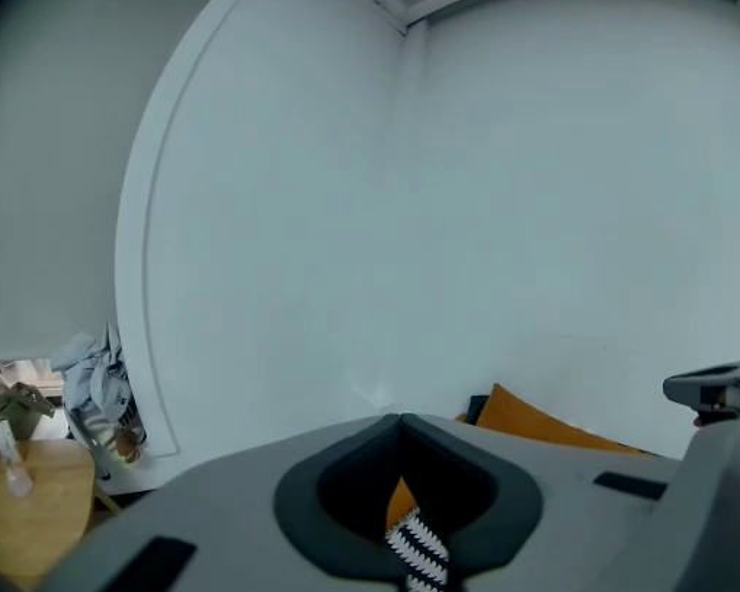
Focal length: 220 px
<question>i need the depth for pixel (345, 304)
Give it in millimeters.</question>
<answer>approx. 1068 mm</answer>
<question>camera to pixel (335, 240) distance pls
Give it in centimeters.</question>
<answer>approx. 98.6 cm</answer>
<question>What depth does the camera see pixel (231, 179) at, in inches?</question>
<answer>approx. 26.9 in</answer>
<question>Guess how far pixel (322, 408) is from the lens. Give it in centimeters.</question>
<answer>approx. 105.9 cm</answer>
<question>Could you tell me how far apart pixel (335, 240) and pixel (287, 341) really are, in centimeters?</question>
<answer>approx. 48.5 cm</answer>
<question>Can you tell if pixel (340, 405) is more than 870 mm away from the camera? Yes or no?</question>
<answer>yes</answer>
